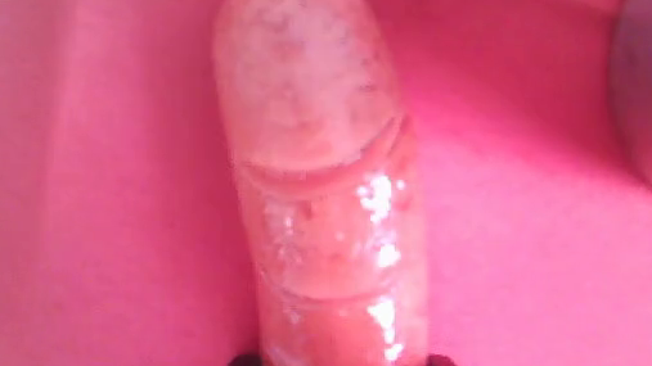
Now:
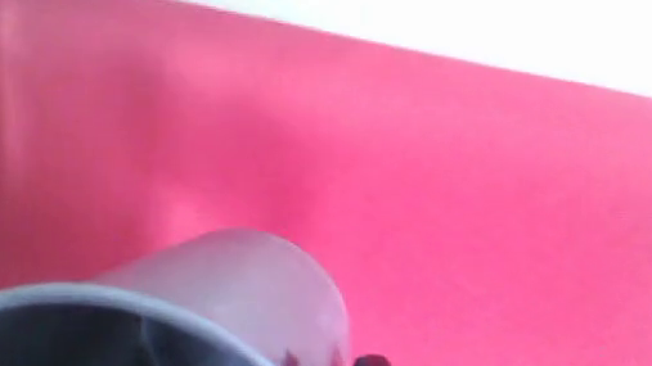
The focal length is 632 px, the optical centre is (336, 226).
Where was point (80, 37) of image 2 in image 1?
out of view
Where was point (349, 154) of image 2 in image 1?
out of view
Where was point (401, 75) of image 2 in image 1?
out of view
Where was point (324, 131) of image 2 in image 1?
out of view
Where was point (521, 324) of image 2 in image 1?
out of view
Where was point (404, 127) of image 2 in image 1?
out of view
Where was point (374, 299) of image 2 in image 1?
out of view
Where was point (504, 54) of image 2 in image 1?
out of view
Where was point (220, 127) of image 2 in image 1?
out of view
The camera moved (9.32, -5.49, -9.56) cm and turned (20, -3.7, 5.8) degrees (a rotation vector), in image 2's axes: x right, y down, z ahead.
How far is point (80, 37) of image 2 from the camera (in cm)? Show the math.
Match in image 1: out of view, so can't triangulate
Estimated depth ≈ 19.4 cm
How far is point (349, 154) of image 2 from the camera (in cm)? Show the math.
Match in image 1: out of view, so can't triangulate
Estimated depth ≈ 19.6 cm
